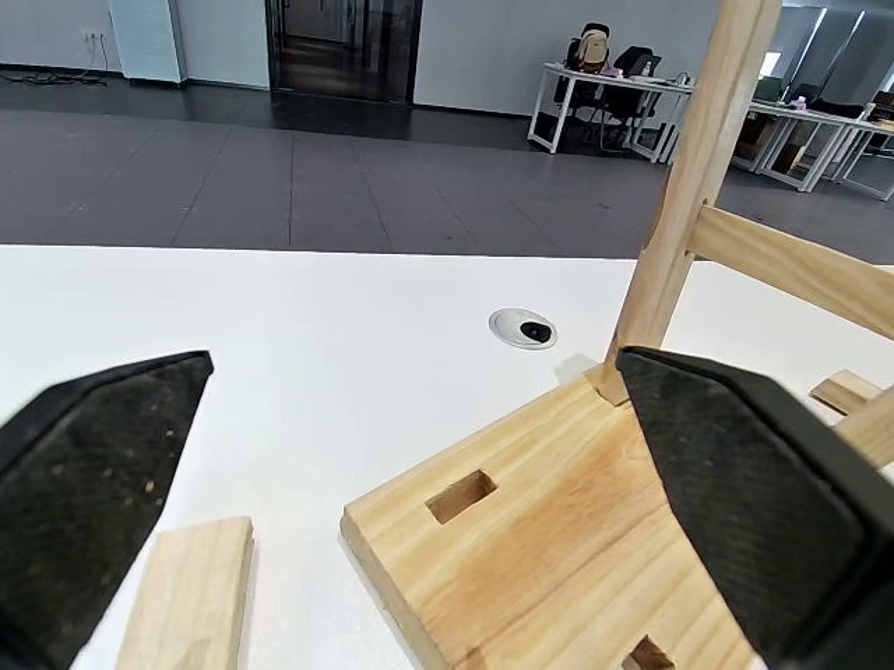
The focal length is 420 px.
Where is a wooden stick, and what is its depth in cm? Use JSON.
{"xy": [185, 627], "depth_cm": 15.1}
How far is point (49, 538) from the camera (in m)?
0.055
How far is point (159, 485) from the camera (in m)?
0.078
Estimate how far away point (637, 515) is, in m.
0.213
